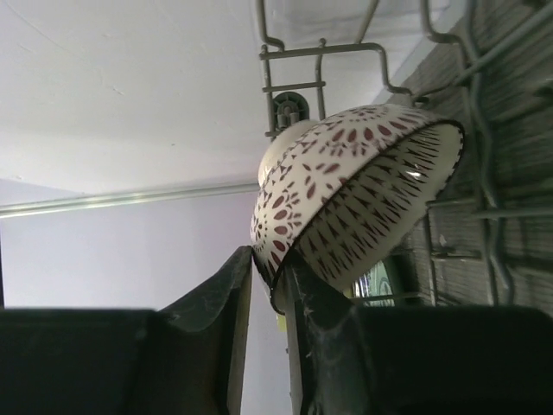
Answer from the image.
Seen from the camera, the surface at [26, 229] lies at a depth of 93.7 cm.
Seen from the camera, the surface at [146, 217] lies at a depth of 94.9 cm.
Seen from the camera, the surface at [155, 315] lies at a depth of 3.5 cm.
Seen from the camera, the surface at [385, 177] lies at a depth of 18.0 cm.
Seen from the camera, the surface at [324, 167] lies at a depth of 11.4 cm.
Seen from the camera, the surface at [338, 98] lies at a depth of 32.6 cm.
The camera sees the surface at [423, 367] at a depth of 3.1 cm.
